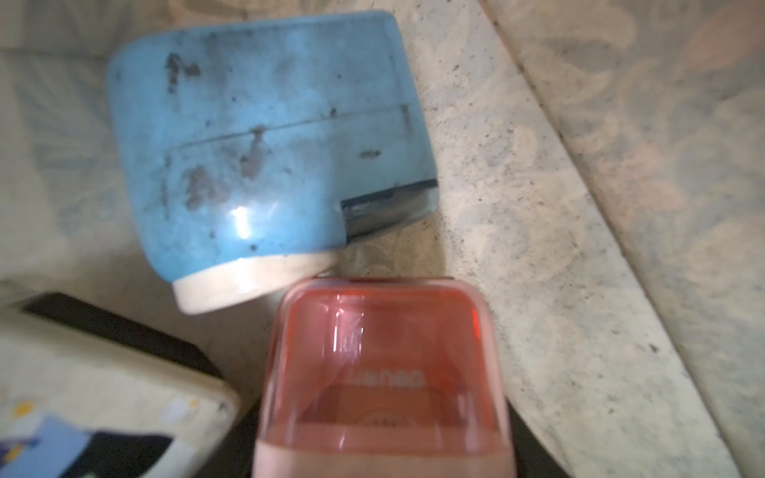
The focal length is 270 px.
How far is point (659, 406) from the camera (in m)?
0.107
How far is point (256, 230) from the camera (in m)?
0.065
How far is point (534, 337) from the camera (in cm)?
10.8
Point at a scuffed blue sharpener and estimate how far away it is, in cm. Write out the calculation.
Position in the image: (268, 136)
Edges: (126, 186), (423, 112)
Span in the image = sqrt((423 - 126)^2 + (186 - 112)^2) = 306 px
Real span: about 8.1 cm
Depth = focal length * real span / span in the image = 270 * 8.1 / 306 = 7.1 cm
